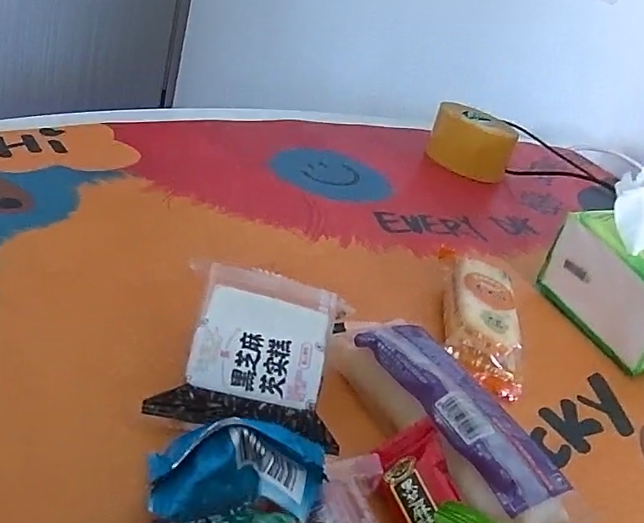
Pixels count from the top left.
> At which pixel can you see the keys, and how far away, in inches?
I don't see the keys anywhere in the frame.
> The spot at pixel (16, 125) — depth? Roughly is fine.
17 inches
> Is the distance from the camera to the table @ (46, 364) greater than the distance to the spot at pixel (71, 166)?
no
> Between the spot at pixel (81, 319) and the tissue box, which is further from where the shot was taken?
the tissue box
> Locate the tape roll and estimate the distance from the camera (inches).
(474, 143), 22 inches
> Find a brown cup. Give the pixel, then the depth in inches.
I can't find the brown cup in this picture.
